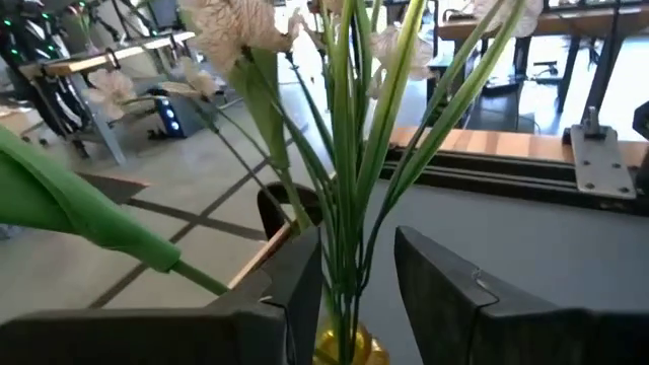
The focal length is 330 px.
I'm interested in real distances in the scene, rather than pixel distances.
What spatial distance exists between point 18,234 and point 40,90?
4.455 ft

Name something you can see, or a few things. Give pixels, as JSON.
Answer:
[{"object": "yellow vase", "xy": [350, 349]}]

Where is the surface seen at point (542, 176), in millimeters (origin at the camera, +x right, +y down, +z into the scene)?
(268, -11, 408)

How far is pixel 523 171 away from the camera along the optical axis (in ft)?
1.38

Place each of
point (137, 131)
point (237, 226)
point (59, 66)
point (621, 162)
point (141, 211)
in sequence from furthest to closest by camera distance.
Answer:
point (137, 131) > point (59, 66) > point (141, 211) > point (237, 226) > point (621, 162)

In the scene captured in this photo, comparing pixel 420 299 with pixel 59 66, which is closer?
pixel 420 299

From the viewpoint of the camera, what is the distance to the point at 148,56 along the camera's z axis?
2891 millimetres

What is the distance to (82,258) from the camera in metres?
1.80

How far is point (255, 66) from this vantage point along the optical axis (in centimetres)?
13.4

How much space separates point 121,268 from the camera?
1.69 m

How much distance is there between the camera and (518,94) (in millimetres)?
2495

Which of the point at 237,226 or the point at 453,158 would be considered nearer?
the point at 453,158

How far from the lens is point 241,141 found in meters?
2.87

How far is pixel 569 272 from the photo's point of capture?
29.9cm

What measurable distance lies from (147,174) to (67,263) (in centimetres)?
95.1

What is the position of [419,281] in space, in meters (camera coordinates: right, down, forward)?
(0.023, 0.024, 0.084)

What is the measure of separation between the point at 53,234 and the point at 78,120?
4.308ft

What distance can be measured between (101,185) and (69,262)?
931mm
